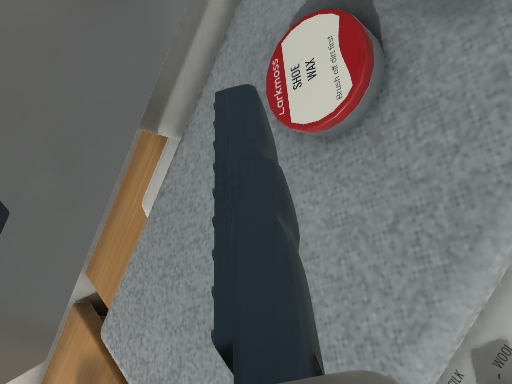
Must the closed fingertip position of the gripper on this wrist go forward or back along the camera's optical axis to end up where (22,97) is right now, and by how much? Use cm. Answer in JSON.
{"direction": "forward", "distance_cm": 9.1}

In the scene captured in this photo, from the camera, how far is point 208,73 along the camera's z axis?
378mm

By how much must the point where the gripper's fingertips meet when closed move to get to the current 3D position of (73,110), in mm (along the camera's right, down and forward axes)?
(-91, -25, 128)

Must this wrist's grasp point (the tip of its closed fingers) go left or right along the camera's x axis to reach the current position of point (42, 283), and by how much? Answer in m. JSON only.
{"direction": "left", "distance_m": 0.132}

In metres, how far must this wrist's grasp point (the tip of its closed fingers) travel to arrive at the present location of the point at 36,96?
0.142

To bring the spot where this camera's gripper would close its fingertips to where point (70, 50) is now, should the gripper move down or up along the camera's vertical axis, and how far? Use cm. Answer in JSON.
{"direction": "up", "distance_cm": 5.1}

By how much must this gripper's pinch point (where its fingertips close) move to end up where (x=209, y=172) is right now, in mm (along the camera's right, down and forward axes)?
(-26, 5, 223)

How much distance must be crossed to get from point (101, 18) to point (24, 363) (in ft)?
0.823

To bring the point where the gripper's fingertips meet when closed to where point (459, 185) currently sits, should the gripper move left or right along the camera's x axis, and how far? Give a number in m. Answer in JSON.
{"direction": "right", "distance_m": 0.107}

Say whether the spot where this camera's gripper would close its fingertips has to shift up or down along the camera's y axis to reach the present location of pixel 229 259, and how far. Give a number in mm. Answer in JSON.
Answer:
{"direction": "down", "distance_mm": 31}

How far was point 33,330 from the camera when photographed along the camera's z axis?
13.23 inches

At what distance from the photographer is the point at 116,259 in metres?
0.611

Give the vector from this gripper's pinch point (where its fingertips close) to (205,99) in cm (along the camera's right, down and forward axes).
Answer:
(-3.0, -5.3, 23.8)

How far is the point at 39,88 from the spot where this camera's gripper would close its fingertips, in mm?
141

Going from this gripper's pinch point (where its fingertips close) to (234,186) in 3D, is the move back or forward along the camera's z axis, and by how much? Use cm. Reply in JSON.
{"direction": "back", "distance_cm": 3.9}

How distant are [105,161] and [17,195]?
0.069 m

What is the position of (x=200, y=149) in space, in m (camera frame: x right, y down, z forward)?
(-0.043, -0.033, 0.369)

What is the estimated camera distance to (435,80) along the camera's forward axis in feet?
0.810

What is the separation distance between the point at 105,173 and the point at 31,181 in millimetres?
65

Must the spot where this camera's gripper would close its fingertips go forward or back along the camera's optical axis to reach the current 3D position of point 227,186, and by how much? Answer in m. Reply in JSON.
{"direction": "back", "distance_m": 0.037}
